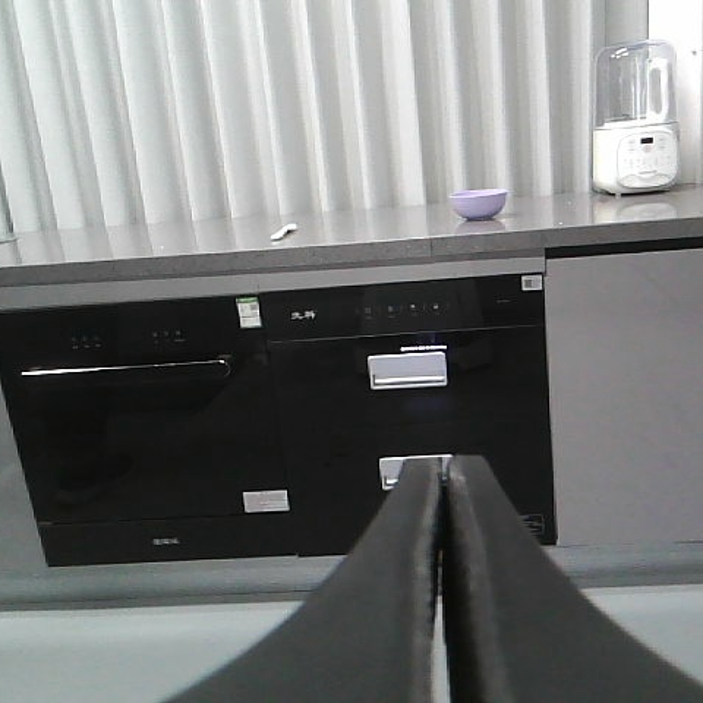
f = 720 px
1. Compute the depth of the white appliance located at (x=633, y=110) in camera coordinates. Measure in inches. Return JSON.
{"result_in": 71.8}
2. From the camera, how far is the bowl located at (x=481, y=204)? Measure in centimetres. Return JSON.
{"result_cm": 155.7}
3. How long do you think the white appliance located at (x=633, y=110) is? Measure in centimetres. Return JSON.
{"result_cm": 35.7}
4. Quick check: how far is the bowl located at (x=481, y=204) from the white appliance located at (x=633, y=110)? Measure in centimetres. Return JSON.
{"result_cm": 55.1}
